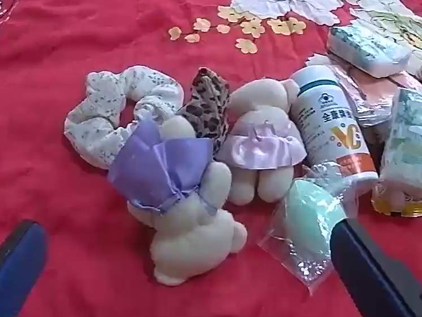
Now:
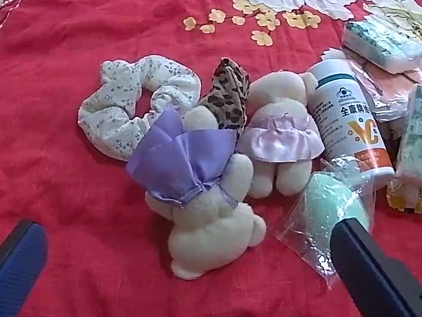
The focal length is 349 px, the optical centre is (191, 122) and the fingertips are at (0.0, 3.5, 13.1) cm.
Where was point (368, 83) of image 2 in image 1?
[352, 88]
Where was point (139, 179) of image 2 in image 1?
[120, 188]
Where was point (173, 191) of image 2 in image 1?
[152, 199]
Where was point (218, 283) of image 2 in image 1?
[200, 289]
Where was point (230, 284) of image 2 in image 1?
[211, 290]
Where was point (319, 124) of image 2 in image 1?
[302, 130]
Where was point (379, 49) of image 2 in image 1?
[363, 53]
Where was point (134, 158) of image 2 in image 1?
[114, 167]
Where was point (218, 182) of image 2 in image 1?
[196, 190]
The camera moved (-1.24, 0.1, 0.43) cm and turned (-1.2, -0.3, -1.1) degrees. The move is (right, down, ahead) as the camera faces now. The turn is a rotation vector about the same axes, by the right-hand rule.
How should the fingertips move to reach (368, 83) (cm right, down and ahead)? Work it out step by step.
Match in image 1: (352, 88)
Lens distortion: too large to triangulate
Estimated depth ≈ 27.1 cm
Right of the camera ≈ 15.2 cm
Down from the camera ≈ -3.3 cm
Offset = (right, down, depth) − fingertips = (15.2, -3.3, 27.1) − (0.0, 3.5, 13.1) = (15.2, -6.8, 14.0) cm
Would the fingertips close on that exact spot? no
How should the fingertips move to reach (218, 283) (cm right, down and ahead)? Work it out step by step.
Match in image 1: (200, 289)
Lens distortion: too large to triangulate
Estimated depth ≈ 20.2 cm
Right of the camera ≈ 1.7 cm
Down from the camera ≈ 10.1 cm
Offset = (right, down, depth) − fingertips = (1.7, 10.1, 20.2) − (0.0, 3.5, 13.1) = (1.7, 6.6, 7.1) cm
Would the fingertips close on that exact spot? no
